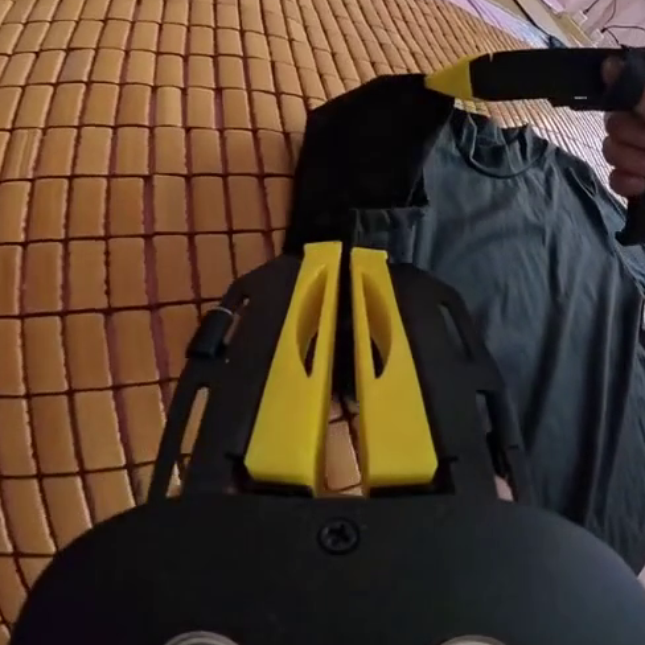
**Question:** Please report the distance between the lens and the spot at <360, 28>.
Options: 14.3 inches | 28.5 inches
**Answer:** 14.3 inches

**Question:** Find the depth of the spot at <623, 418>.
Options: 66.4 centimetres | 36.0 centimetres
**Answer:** 36.0 centimetres

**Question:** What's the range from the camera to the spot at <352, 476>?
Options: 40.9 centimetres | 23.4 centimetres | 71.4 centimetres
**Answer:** 23.4 centimetres

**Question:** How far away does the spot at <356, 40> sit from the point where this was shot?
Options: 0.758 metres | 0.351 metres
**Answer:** 0.351 metres

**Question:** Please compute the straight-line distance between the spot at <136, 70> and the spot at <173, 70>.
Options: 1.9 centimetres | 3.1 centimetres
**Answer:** 3.1 centimetres

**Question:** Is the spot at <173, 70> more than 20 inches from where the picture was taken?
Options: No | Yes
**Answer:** No

